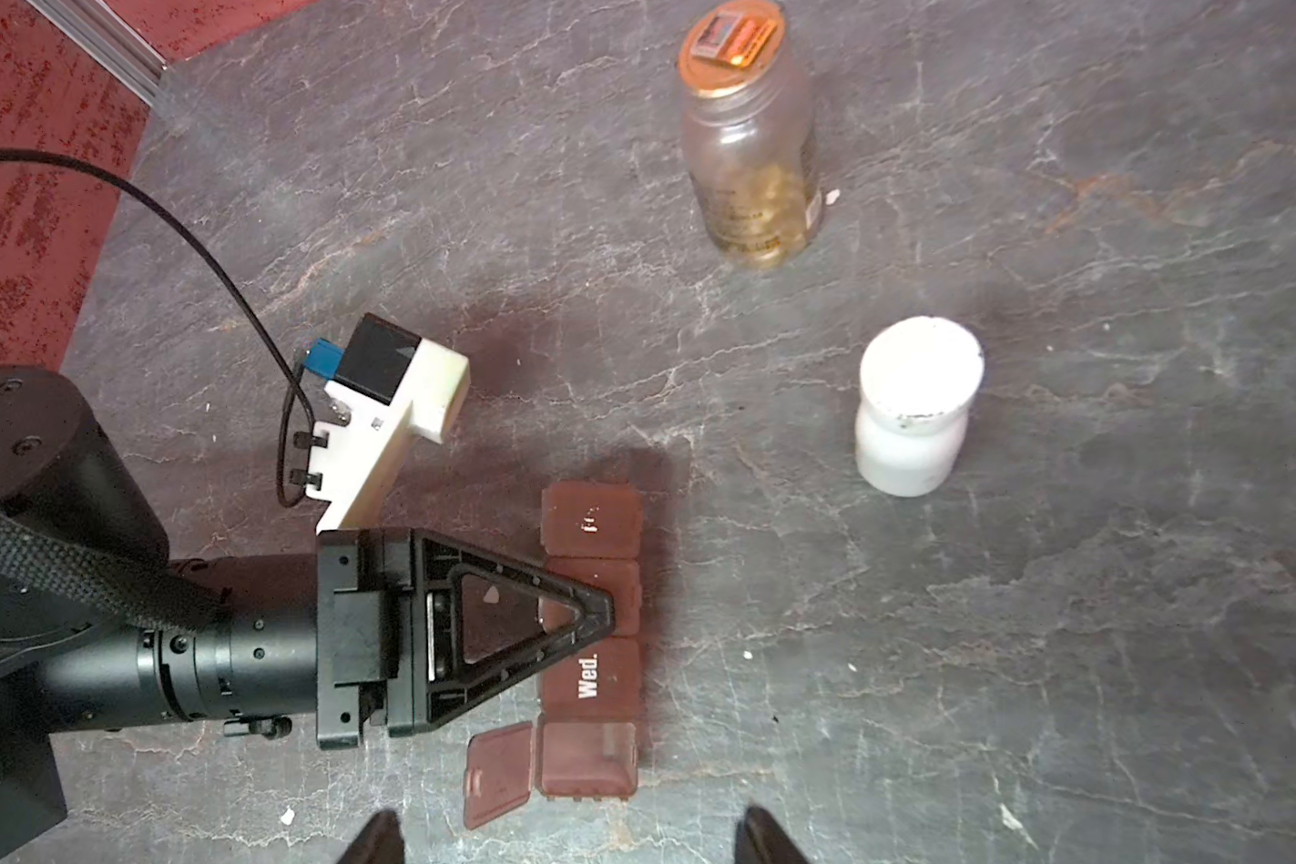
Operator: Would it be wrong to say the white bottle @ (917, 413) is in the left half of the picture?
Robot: Yes
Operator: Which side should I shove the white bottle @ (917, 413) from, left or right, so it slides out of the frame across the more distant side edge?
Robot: Right
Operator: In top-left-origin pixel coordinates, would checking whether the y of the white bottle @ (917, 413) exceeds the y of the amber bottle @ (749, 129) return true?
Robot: Yes
